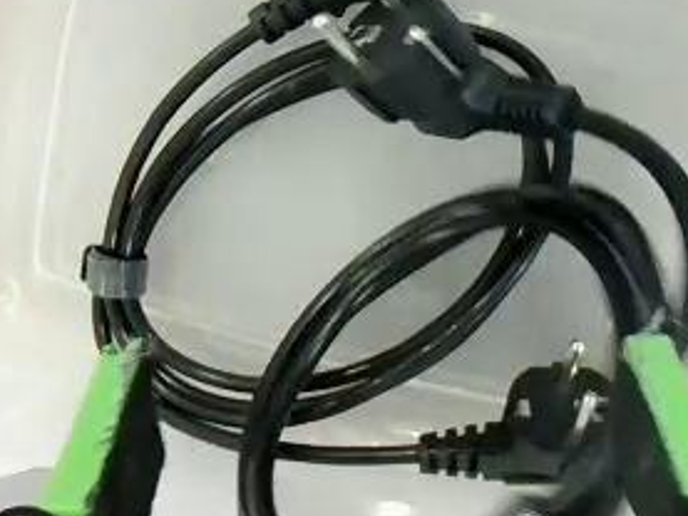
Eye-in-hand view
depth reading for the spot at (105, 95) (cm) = 30.1
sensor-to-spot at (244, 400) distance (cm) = 28.9
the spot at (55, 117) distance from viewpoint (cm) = 30.7
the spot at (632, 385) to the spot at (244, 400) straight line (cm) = 17.3
